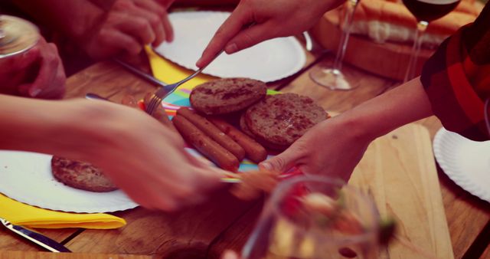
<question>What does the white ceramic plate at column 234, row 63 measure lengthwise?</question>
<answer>8.9 inches</answer>
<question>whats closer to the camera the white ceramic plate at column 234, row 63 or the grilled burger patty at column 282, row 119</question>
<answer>The grilled burger patty</answer>
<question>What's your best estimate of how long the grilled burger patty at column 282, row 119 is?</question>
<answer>4.0 inches</answer>
